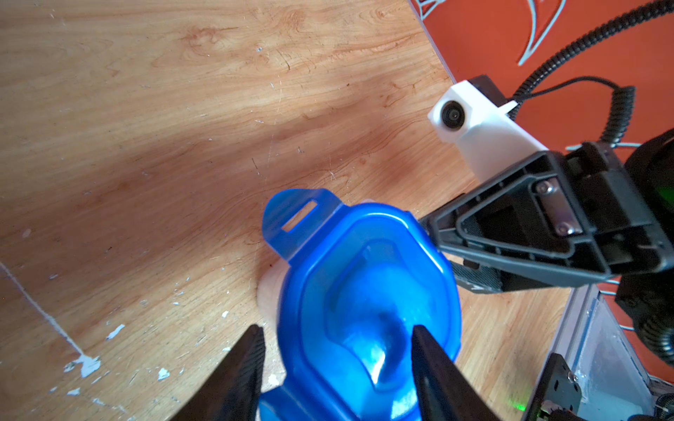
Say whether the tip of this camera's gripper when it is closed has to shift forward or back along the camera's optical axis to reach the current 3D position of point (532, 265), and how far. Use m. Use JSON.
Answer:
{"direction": "forward", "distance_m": 0.031}

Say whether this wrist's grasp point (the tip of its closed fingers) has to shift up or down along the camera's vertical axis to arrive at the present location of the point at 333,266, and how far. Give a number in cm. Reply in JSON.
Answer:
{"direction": "up", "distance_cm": 2.7}

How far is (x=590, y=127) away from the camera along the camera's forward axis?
1.262 feet

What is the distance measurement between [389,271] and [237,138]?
19.9cm

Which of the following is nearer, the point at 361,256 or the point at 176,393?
the point at 361,256

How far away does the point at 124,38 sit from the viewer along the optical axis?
0.684 feet

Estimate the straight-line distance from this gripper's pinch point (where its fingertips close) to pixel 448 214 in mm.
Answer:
85

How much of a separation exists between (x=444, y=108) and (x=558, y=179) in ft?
0.286

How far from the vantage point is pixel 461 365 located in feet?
0.926

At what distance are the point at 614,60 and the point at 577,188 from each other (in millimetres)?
377

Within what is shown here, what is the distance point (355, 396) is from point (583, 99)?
1.738ft

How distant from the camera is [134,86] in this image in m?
0.204

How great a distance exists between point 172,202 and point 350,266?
17.6 cm

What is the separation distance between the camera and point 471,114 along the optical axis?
17.5 centimetres

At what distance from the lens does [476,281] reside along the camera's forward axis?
0.521 feet

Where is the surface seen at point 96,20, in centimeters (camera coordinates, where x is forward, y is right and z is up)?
(20.3, -21.0, 14.8)

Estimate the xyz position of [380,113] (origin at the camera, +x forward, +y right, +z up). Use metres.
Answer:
(0.322, 0.054, 0.116)

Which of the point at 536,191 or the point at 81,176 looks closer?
the point at 536,191

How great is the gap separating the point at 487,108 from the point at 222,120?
229 mm

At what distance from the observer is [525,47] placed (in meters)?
0.399

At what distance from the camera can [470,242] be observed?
0.130m

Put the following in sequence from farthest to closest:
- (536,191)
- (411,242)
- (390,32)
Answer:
(390,32) > (536,191) > (411,242)

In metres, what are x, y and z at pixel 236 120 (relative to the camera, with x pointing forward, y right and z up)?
(0.235, -0.104, 0.078)

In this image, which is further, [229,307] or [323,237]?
[229,307]

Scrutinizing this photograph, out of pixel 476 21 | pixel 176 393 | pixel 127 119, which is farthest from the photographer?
pixel 476 21

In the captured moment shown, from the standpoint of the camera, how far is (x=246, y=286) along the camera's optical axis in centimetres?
20.5

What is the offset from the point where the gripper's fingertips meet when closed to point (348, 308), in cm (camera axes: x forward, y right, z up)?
(-0.3, 0.3, 1.2)
